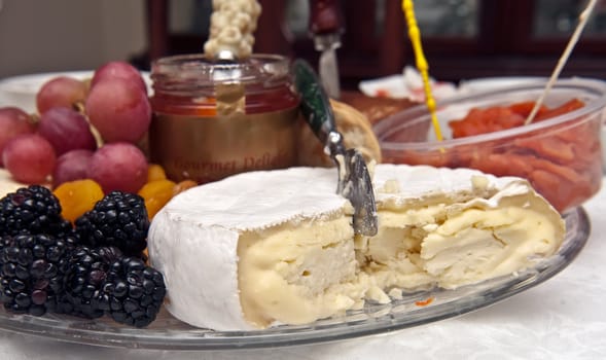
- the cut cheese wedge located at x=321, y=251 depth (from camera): 31.5 cm
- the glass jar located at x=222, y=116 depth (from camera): 37.5 cm
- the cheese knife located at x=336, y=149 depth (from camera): 35.6 cm
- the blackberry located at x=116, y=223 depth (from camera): 32.5 cm
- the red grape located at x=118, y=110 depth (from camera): 37.5 cm
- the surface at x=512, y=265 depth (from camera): 33.5 cm
